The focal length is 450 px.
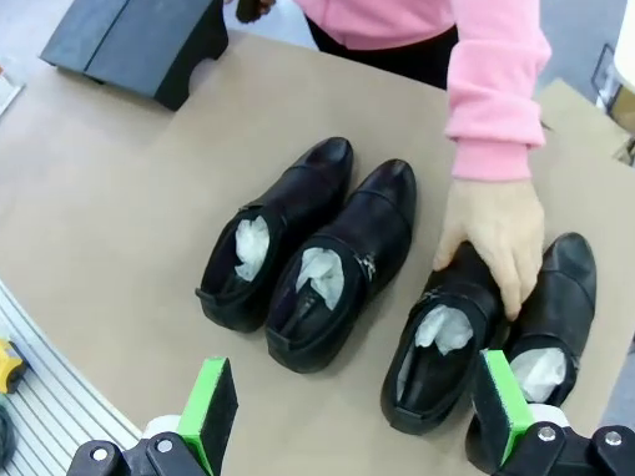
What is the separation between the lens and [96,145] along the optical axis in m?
0.71

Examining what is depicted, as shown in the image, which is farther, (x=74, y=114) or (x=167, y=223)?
(x=74, y=114)

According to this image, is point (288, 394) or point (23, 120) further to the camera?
point (23, 120)

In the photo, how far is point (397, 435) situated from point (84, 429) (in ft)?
1.76

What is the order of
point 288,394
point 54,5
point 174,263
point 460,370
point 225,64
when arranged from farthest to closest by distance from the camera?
1. point 54,5
2. point 225,64
3. point 174,263
4. point 288,394
5. point 460,370

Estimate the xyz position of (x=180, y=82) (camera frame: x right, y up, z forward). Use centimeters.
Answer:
(-22.1, 24.5, 67.1)

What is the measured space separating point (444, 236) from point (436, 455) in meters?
0.23

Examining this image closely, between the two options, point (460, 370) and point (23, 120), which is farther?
point (23, 120)

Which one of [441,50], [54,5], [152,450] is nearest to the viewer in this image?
[152,450]

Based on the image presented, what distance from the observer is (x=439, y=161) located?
556 millimetres

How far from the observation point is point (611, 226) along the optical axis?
47.1 cm

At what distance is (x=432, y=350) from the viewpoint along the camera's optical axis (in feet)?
1.25

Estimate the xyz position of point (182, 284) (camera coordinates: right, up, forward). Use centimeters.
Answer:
(-17.3, -6.0, 56.2)

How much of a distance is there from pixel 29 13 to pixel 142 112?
11.835 feet

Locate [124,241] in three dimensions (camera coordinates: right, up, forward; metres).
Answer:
(-0.278, -0.005, 0.611)

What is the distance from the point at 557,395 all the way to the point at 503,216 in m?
0.17

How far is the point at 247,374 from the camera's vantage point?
496mm

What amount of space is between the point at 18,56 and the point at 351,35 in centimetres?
318.8

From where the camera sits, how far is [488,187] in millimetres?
378

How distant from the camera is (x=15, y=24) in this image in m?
2.98

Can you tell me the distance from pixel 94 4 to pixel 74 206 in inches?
17.46

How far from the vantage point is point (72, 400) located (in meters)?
0.67

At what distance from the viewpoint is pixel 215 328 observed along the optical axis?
528 mm
